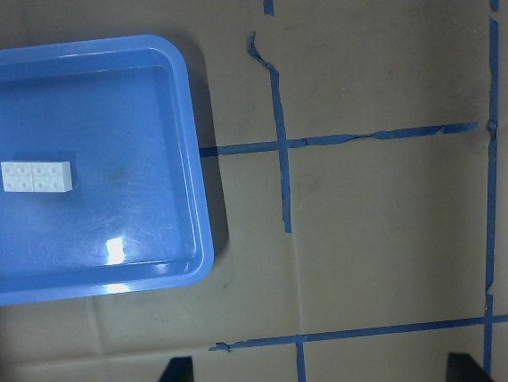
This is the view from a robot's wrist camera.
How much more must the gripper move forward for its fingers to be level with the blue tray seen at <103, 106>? approx. 30.4 cm
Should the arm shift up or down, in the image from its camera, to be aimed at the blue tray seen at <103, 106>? up
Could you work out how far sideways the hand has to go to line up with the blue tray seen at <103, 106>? left by 21.1 cm
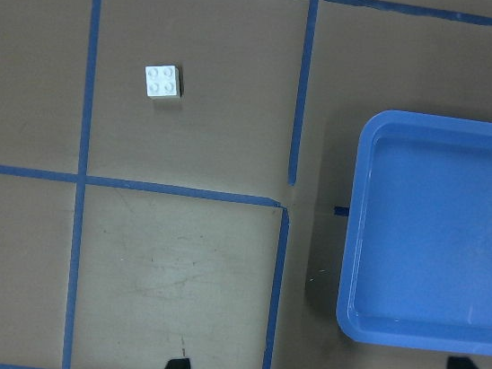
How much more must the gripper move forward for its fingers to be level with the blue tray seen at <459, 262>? approx. 34.4 cm
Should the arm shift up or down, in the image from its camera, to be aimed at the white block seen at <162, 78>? up
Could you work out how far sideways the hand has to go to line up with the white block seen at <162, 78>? left by 15.6 cm
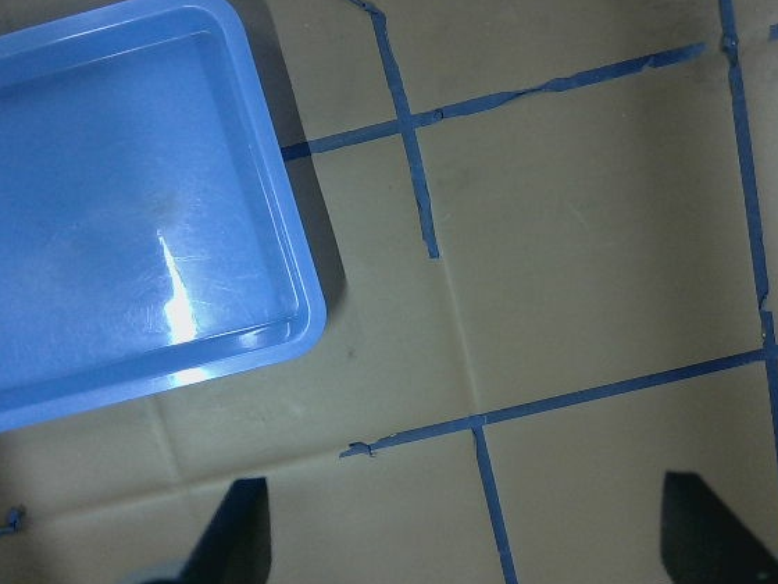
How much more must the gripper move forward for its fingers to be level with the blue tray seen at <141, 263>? approx. 32.9 cm
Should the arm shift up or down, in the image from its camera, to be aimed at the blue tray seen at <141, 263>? up
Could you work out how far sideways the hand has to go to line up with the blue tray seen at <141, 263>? left by 21.9 cm
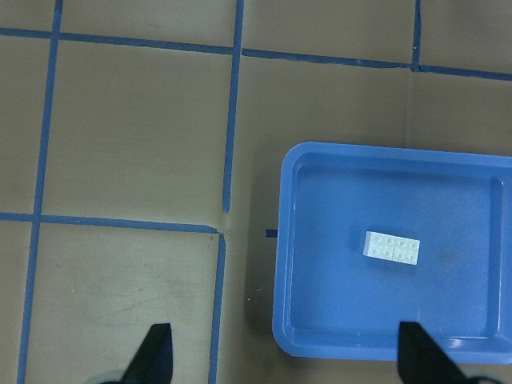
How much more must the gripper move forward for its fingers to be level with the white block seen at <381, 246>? approx. 31.6 cm
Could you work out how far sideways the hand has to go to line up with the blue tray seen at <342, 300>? right by 9.6 cm
